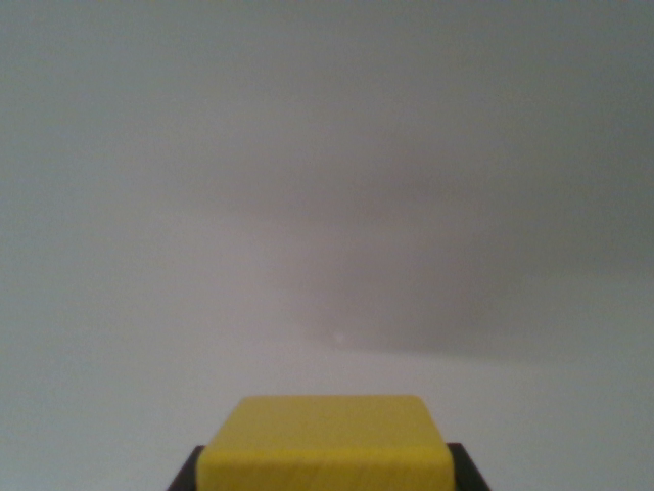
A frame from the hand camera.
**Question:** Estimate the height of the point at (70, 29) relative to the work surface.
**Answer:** Roughly 0.0 inches

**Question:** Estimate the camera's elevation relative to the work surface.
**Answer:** Roughly 9.4 inches

